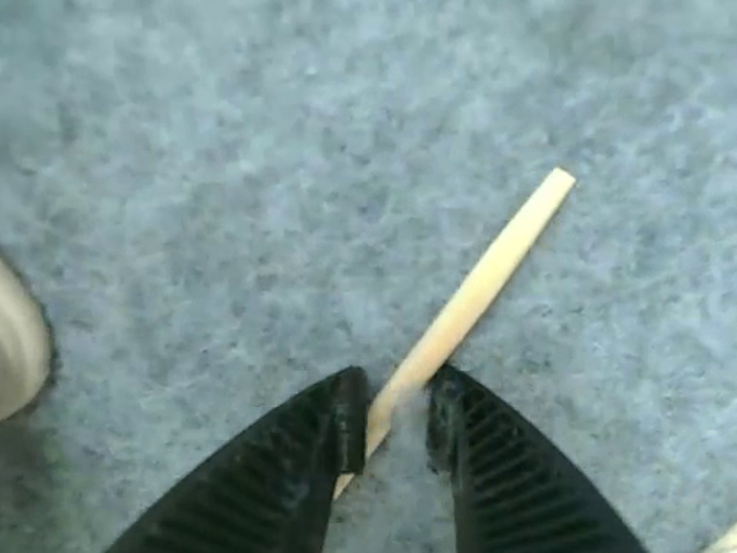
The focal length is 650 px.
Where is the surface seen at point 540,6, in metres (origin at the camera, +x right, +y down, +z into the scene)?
(0.024, -0.038, 0.090)

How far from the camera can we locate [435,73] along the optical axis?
9.4 centimetres

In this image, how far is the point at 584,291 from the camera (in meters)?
0.110

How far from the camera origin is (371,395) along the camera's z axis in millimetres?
123

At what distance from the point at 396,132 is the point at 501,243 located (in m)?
0.025

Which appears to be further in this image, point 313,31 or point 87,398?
point 87,398

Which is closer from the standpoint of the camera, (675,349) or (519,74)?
(519,74)

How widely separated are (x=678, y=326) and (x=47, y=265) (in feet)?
0.354

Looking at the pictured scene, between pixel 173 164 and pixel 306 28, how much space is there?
2.9 cm

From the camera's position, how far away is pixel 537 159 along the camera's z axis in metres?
0.100

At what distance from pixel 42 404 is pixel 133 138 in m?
0.056

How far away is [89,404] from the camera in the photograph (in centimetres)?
12.5

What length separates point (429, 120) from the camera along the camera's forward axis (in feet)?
0.320

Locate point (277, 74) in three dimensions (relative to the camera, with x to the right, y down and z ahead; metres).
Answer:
(-0.013, -0.029, 0.096)

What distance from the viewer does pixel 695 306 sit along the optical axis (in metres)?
0.110

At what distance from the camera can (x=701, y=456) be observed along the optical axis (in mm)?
127

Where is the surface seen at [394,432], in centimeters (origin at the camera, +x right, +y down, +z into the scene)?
(0.5, 3.0, 12.6)

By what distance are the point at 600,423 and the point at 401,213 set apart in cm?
5.8

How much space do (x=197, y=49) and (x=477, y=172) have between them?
4.5 cm

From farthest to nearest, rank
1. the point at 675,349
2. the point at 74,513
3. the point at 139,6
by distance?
the point at 74,513, the point at 675,349, the point at 139,6

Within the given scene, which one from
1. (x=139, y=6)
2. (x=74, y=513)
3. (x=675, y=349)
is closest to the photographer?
(x=139, y=6)

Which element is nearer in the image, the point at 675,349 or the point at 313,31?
the point at 313,31

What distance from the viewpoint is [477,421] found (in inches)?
4.21
